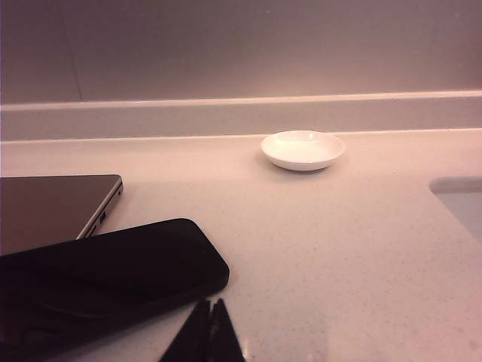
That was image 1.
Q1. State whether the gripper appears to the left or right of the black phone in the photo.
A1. Right

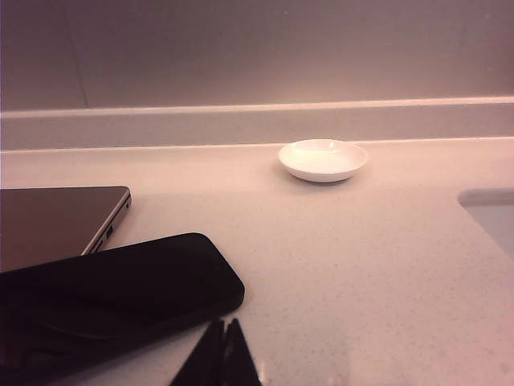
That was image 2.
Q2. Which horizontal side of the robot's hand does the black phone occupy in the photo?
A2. Left

